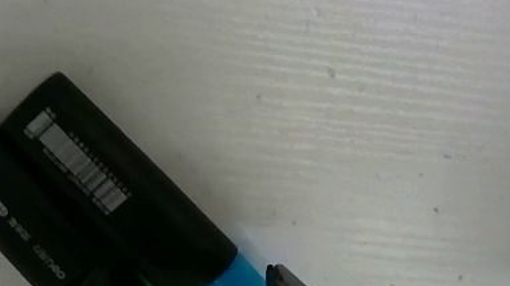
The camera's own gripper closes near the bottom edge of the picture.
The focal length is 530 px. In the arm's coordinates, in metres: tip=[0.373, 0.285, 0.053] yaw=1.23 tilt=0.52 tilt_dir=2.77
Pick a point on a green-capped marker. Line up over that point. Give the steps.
Green-capped marker: at (8, 212)
Spot straight below the gripper: (187, 267)
Error right in the picture ≈ -0.050 m
Error up in the picture ≈ 0.017 m
Picture right, in the arm's axes = (cos(yaw), sin(yaw)) = (cos(1.23), sin(1.23)) = (0.334, 0.942)
Picture up, in the arm's axes = (-sin(yaw), cos(yaw)) = (-0.942, 0.334)
Move = error right * picture right + error up * picture up = -0.050 * (0.334, 0.942) + 0.017 * (-0.942, 0.334) = (-0.033, -0.041) m
New position = tip + move = (0.373, 0.285) + (-0.033, -0.041) = (0.340, 0.244) m
Length of the move = sqrt((-0.033)^2 + (-0.041)^2) = 0.053 m
Lined up before moving (within 0.02 m)? 0.053 >= 0.02, so no
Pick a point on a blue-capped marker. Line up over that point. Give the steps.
Blue-capped marker: at (129, 199)
Spot straight below the gripper: (187, 267)
Error right in the picture ≈ -0.015 m
Error up in the picture ≈ 0.021 m
Picture right, in the arm's axes = (cos(yaw), sin(yaw)) = (cos(1.23), sin(1.23)) = (0.334, 0.942)
Picture up, in the arm's axes = (-sin(yaw), cos(yaw)) = (-0.942, 0.334)
Move = error right * picture right + error up * picture up = -0.015 * (0.334, 0.942) + 0.021 * (-0.942, 0.334) = (-0.025, -0.007) m
New position = tip + move = (0.373, 0.285) + (-0.025, -0.007) = (0.348, 0.278) m
Length of the move = sqrt((-0.025)^2 + (-0.007)^2) = 0.026 m
Lined up before moving (within 0.02 m)? 0.026 >= 0.02, so no
